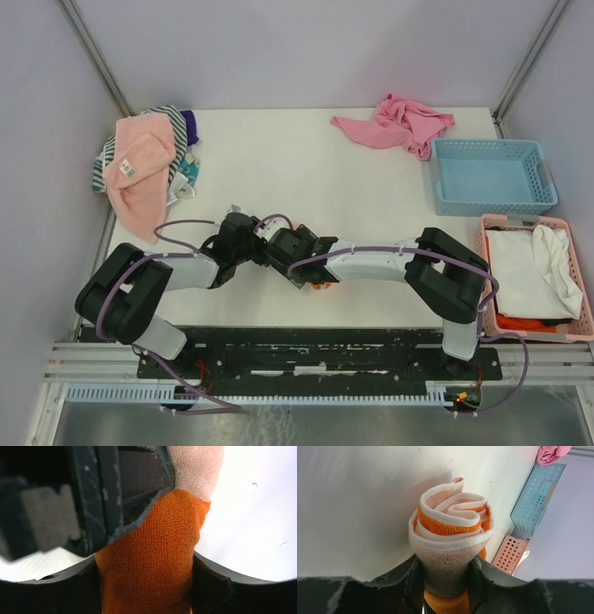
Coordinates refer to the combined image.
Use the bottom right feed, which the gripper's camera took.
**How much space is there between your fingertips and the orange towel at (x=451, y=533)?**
The gap is 0.057 meters.

